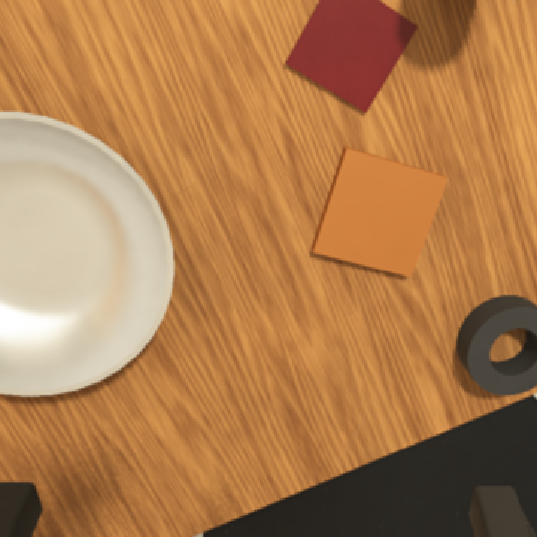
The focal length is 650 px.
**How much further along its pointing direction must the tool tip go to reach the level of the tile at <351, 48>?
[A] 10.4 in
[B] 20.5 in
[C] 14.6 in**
A

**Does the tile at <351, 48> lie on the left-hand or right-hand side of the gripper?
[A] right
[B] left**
A

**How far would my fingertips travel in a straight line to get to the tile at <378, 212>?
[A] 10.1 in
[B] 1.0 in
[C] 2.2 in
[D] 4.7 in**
A

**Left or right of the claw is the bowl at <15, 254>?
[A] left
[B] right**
A

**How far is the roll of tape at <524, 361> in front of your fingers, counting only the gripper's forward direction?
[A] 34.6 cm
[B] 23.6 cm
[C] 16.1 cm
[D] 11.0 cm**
B

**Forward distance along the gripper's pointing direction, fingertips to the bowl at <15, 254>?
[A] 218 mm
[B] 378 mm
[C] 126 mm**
A

